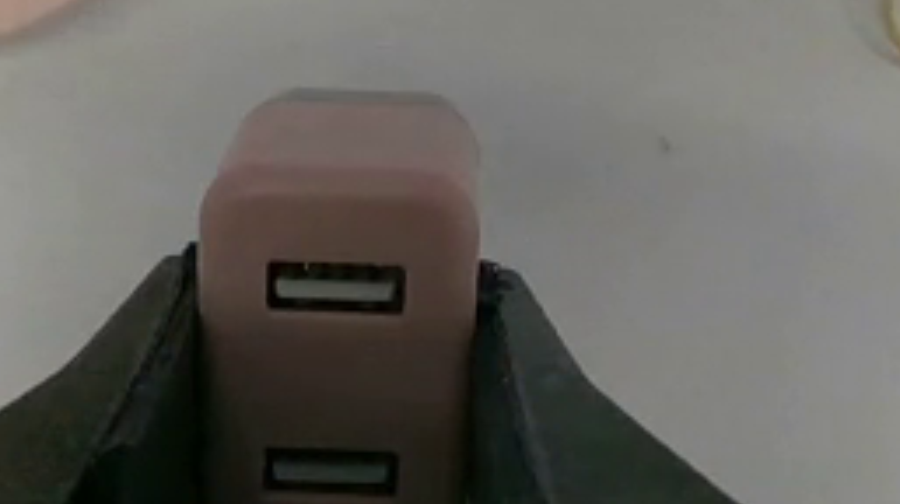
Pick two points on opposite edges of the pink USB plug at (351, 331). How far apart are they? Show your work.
Physical span ≈ 2.4 cm
Opposite edges: (205, 327), (471, 336)
Apparent span = √((471 - 205)² + (336 - 327)²) = 266 px
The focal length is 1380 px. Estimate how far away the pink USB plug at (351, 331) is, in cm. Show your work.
Depth = focal length · physical span / apparent span = 1380 · 2.4 / 266 = 12.5 cm
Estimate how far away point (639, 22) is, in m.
0.328
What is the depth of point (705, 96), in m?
0.334
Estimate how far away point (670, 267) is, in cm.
33.8
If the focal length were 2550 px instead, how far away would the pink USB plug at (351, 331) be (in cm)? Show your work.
Depth = focal length · physical span / apparent span = 2550 · 2.4 / 266 = 23.0 cm
